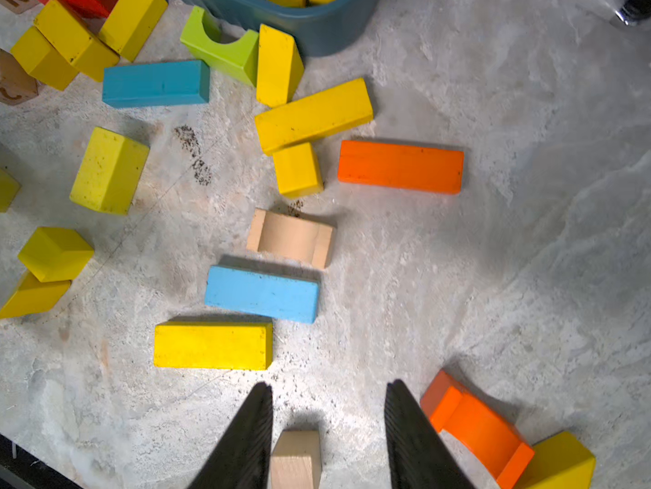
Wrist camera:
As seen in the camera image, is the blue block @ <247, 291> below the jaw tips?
no
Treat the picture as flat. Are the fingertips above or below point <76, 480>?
above
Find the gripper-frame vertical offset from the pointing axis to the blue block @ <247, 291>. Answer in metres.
down by 0.061
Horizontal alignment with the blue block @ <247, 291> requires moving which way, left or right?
left
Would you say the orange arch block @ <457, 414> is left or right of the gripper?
right
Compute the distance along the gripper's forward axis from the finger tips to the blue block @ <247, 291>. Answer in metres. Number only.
0.124
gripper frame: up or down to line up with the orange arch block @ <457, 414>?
down
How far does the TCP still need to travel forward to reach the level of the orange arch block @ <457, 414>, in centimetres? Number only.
6.9
